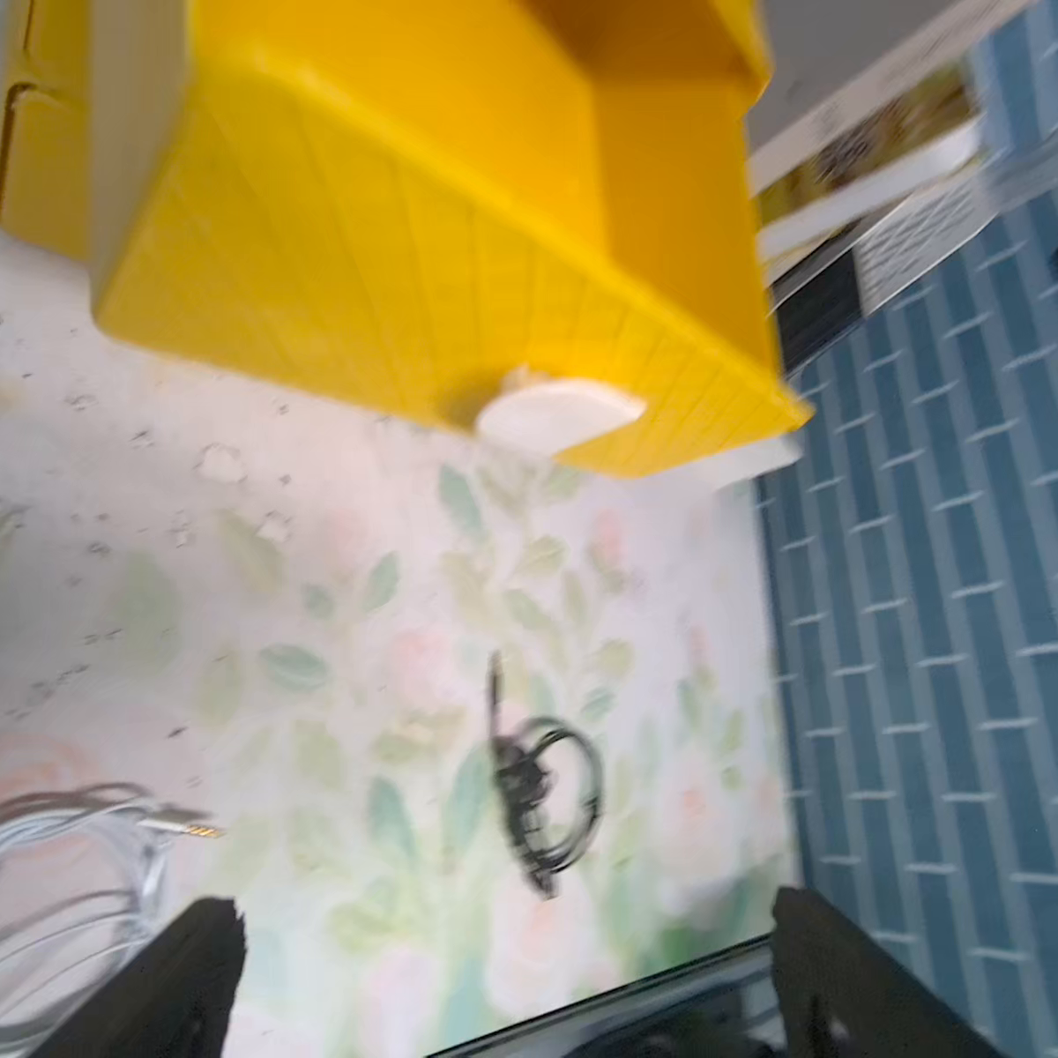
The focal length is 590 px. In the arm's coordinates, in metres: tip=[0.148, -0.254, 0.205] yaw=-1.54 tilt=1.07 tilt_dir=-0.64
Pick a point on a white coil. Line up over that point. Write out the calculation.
White coil: at (33, 880)
Spot straight below the gripper: (109, 823)
Gap right in the picture ≈ -0.019 m
Gap up in the picture ≈ -0.015 m
Picture right, in the arm's axes = (cos(yaw), sin(yaw)) = (cos(-1.54), sin(-1.54)) = (0.031, -1.000)
Picture up, in the arm's axes = (-sin(yaw), cos(yaw)) = (1.000, 0.031)
Move = gap right × picture right + gap up × picture up = -0.019 × (0.031, -1.000) + (-0.015) × (1.000, 0.031) = (-0.016, 0.019) m
Target = tip + move = (0.148, -0.254) + (-0.016, 0.019) = (0.132, -0.235) m
Distance to move = √((-0.016)² + 0.019²) = 0.025 m
Lined up already (within 0.02 m)? 0.025 ≥ 0.02, so no
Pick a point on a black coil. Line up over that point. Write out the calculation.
Black coil: at (540, 796)
Spot straight below the gripper: (109, 823)
Gap right in the picture ≈ 0.230 m
Gap up in the picture ≈ -0.002 m
Picture right, in the arm's axes = (cos(yaw), sin(yaw)) = (cos(-1.54), sin(-1.54)) = (0.031, -1.000)
Picture up, in the arm's axes = (-sin(yaw), cos(yaw)) = (1.000, 0.031)
Move = gap right × picture right + gap up × picture up = 0.230 × (0.031, -1.000) + (-0.002) × (1.000, 0.031) = (0.005, -0.230) m
Target = tip + move = (0.148, -0.254) + (0.005, -0.230) = (0.153, -0.484) m
Distance to move = √(0.005² + (-0.230)²) = 0.230 m
Lined up already (within 0.02 m)? 0.230 ≥ 0.02, so no
